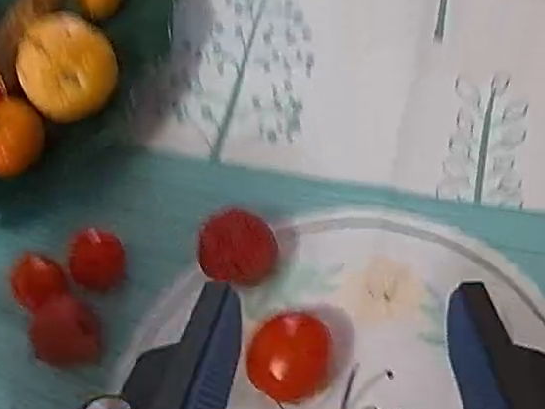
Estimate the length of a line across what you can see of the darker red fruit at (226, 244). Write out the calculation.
True span ≈ 3.4 cm
Opposite edges: (198, 238), (279, 255)
Span in the image = √((279 − 198)² + (255 − 238)²) = 83 px
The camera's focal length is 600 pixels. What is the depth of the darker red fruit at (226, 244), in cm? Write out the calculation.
Depth = focal length × true span ÷ span in the image = 600 × 3.4 ÷ 83 = 24.6 cm
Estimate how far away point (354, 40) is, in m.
0.31
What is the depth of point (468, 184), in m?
0.26
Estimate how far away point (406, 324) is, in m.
0.24
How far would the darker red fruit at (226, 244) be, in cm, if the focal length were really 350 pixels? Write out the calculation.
Depth = focal length × true span ÷ span in the image = 350 × 3.4 ÷ 83 = 14.3 cm
